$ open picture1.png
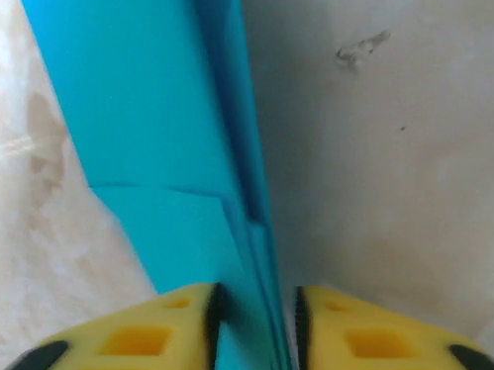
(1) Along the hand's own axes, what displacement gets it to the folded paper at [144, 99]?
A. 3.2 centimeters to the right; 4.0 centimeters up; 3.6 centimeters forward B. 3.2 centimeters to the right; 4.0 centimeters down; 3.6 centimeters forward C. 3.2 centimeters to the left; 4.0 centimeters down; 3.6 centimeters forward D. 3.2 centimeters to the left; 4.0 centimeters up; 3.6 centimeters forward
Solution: D
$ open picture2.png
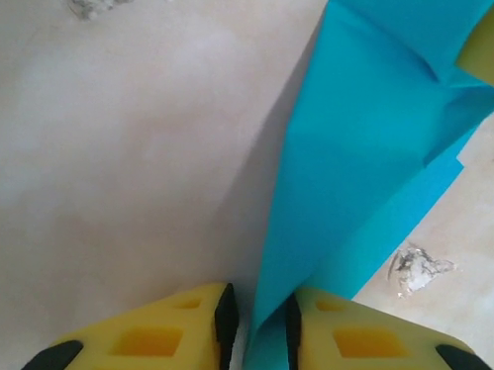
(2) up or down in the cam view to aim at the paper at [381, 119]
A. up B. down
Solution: A
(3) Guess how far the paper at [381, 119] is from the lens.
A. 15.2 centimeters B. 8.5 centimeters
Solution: B
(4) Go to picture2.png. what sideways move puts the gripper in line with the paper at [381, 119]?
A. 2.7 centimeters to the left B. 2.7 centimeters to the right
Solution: B
